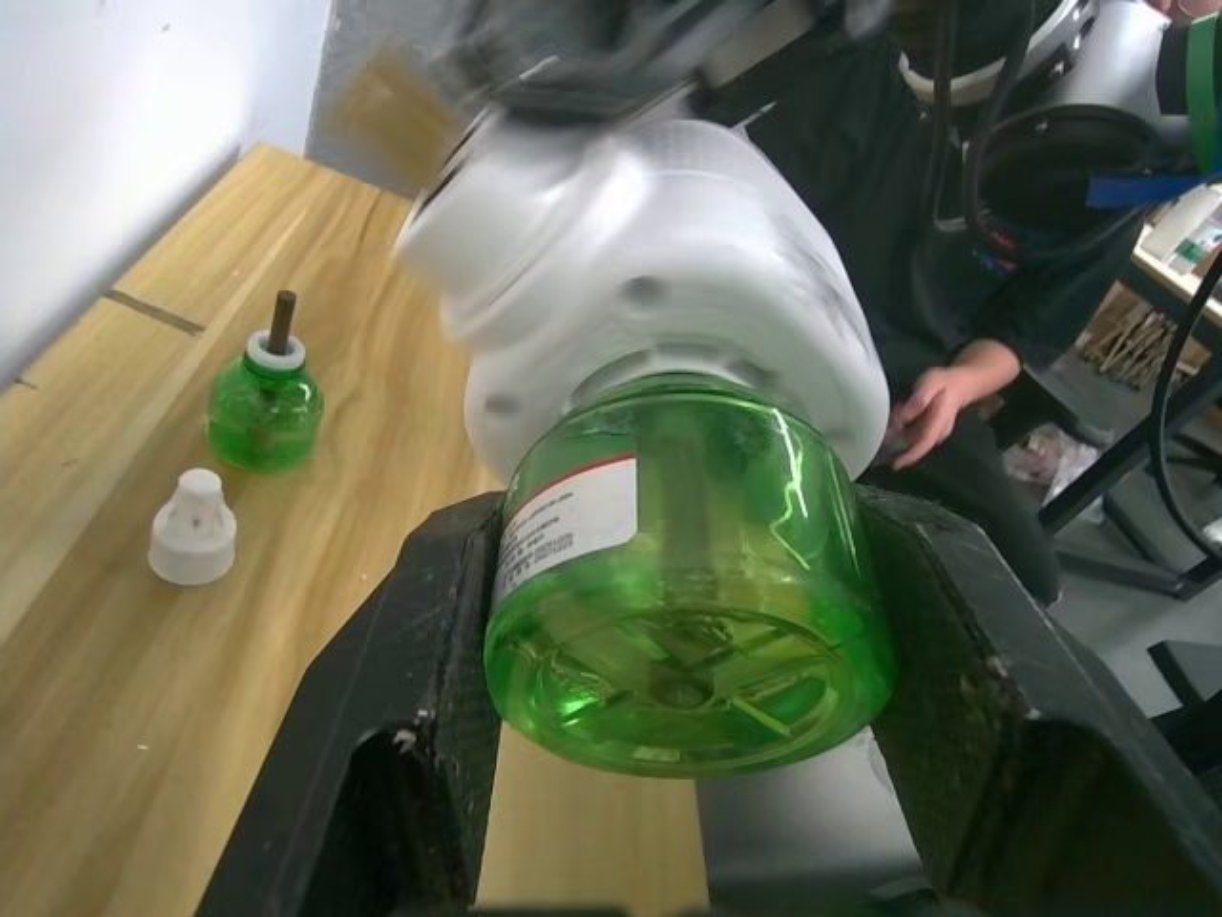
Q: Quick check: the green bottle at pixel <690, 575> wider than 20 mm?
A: Yep
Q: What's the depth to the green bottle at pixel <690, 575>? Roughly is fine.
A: Maybe 6 cm.
